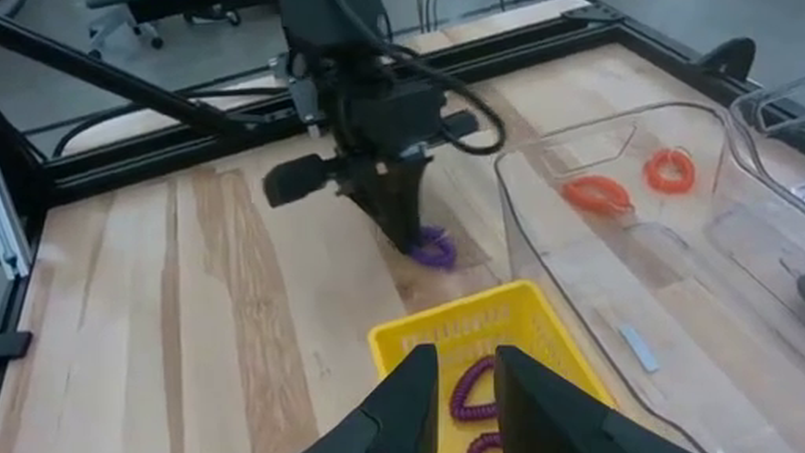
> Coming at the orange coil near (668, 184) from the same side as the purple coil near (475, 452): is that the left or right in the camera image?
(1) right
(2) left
2
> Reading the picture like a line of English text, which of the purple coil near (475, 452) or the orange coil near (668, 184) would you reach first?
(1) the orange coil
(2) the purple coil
2
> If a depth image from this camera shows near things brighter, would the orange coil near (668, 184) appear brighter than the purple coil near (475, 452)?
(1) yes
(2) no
2
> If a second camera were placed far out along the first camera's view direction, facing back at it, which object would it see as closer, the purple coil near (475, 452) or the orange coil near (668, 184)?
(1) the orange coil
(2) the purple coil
1
